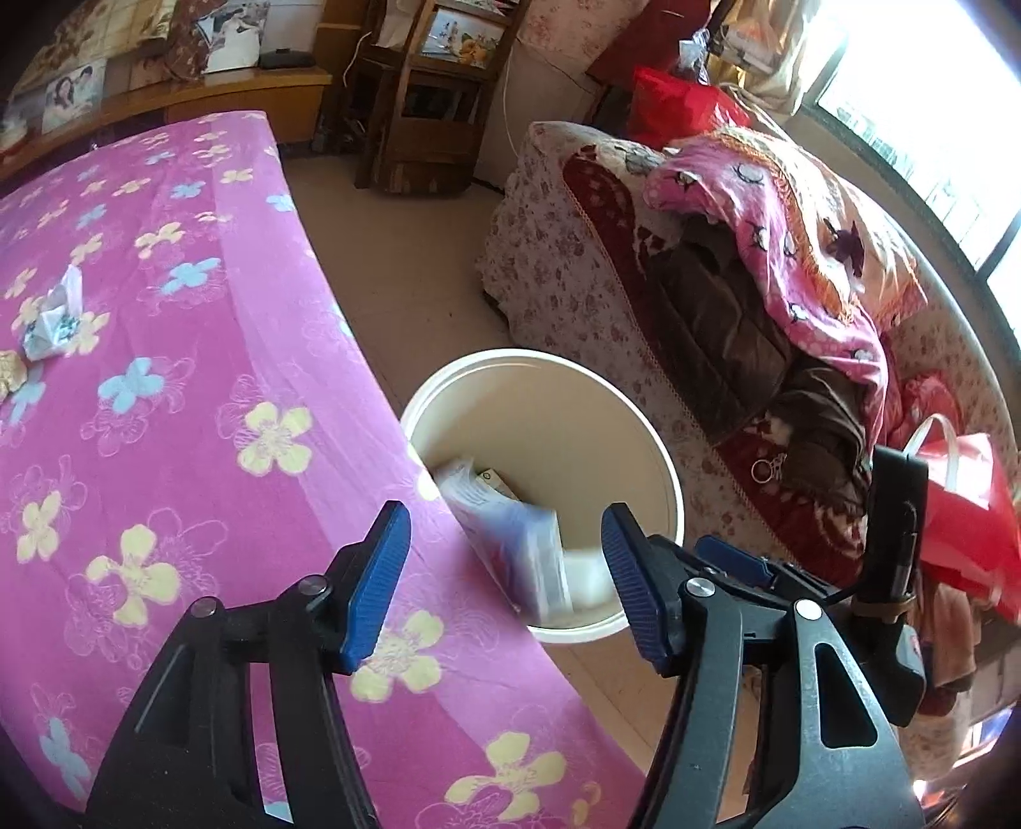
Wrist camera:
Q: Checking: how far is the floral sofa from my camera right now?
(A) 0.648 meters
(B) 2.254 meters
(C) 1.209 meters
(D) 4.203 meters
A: A
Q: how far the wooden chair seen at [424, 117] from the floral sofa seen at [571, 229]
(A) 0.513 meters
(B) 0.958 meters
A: B
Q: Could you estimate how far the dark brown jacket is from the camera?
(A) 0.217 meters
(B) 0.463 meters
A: B
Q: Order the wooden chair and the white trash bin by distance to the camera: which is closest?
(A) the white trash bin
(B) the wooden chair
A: A
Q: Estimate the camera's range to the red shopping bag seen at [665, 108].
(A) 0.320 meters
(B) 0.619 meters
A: B
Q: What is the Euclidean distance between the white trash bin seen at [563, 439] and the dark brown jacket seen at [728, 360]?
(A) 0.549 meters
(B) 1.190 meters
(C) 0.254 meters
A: C
